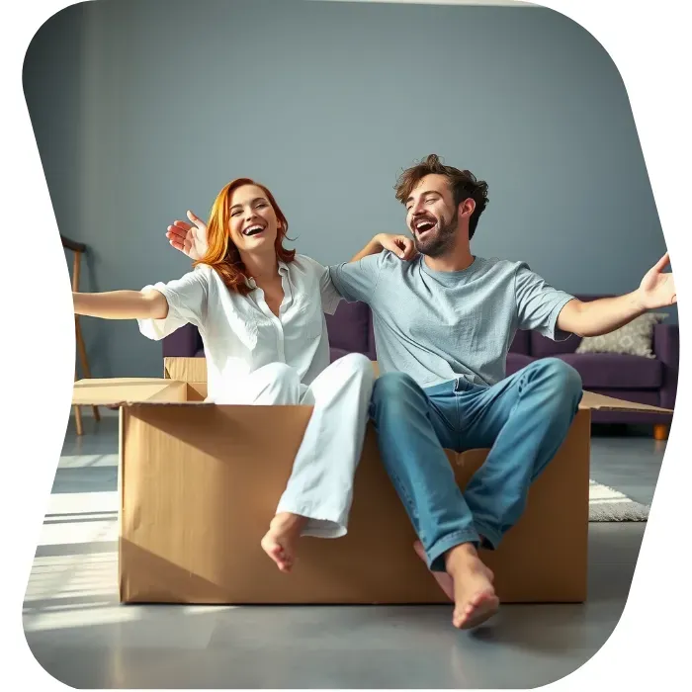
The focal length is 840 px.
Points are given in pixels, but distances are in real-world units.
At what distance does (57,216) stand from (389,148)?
2.92 ft

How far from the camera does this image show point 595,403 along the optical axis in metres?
1.24

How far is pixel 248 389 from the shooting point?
1.23 m

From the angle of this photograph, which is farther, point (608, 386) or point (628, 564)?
point (608, 386)

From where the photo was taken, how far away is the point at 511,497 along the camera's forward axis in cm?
114

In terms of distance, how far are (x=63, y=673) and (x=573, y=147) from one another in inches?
54.1

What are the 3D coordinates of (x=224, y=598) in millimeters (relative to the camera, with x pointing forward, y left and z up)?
(1191, 172, -358)

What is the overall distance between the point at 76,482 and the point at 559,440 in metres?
1.30

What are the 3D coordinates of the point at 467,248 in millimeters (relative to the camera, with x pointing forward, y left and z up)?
(1467, -211, 170)

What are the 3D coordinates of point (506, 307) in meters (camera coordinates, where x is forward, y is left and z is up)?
(1.41, -0.27, 0.06)

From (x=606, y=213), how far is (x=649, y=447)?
105 cm

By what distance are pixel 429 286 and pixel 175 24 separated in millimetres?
600

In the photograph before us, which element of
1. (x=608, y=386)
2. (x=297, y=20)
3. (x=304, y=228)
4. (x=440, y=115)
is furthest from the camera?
(x=608, y=386)

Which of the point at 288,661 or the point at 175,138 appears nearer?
the point at 288,661

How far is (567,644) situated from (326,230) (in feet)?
4.34

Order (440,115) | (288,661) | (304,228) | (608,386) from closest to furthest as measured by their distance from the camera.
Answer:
(288,661) < (440,115) < (304,228) < (608,386)

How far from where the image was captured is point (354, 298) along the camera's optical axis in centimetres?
151

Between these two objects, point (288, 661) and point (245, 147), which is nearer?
point (288, 661)

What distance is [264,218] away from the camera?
1.41m

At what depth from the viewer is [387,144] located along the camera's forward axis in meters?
1.96

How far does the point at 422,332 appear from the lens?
4.51 feet

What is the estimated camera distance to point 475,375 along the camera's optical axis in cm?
136

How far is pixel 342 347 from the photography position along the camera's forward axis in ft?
8.55
